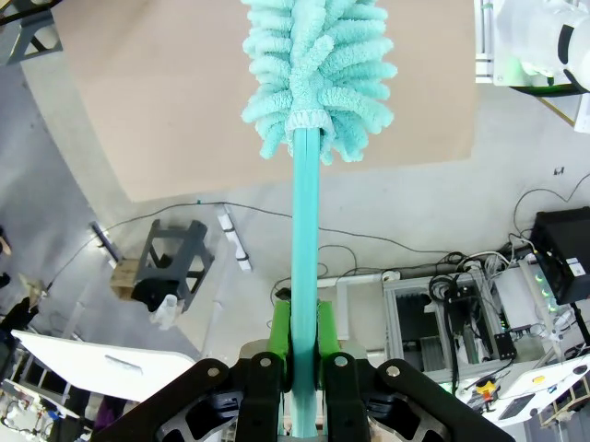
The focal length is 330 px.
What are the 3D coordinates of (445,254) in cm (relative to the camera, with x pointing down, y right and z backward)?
(16.2, 85.8, -182.9)

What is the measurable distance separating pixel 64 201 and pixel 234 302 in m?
1.391

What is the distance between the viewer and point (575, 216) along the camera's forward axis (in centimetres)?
147.9

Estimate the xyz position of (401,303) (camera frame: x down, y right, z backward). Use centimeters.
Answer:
(44.6, 59.7, -185.7)

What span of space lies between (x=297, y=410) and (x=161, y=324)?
158.9cm

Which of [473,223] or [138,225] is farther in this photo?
[138,225]

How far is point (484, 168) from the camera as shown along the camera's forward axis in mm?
1433

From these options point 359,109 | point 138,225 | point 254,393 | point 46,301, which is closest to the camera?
point 254,393

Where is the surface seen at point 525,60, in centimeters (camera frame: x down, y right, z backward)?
(-28.7, 39.0, -42.9)

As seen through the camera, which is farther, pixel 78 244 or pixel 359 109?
pixel 78 244

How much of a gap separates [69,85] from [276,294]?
1791 millimetres

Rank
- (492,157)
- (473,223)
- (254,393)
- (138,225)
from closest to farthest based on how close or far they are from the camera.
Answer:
1. (254,393)
2. (492,157)
3. (473,223)
4. (138,225)

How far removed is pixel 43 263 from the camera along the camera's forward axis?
225.9 centimetres

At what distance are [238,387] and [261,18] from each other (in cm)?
13.3

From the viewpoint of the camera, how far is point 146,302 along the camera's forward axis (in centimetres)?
154.4

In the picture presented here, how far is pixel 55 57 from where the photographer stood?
3.927ft

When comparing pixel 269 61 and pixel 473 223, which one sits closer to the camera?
pixel 269 61

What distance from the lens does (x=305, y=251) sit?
119mm

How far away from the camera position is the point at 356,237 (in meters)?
1.792

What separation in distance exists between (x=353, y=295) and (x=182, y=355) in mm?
1257

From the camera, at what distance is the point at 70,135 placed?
1508 mm

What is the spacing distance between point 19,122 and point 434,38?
2.190 meters

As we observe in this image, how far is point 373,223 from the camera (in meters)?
1.717
